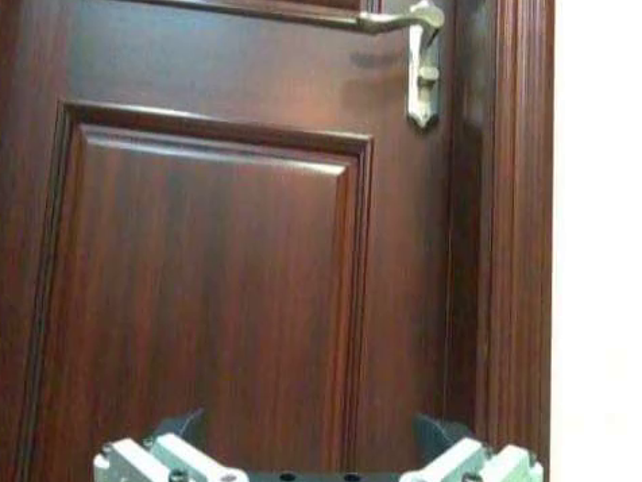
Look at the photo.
the spot at (107, 50) depth: 62.0 cm
the spot at (277, 91) camera distance: 63.7 cm
the spot at (595, 54) camera distance: 58.2 cm
camera range to the spot at (363, 377): 59.4 cm
camera depth of the spot at (197, 112): 62.1 cm
the spot at (139, 188) depth (from camera): 59.9 cm
the spot at (321, 344) camera distance: 59.5 cm
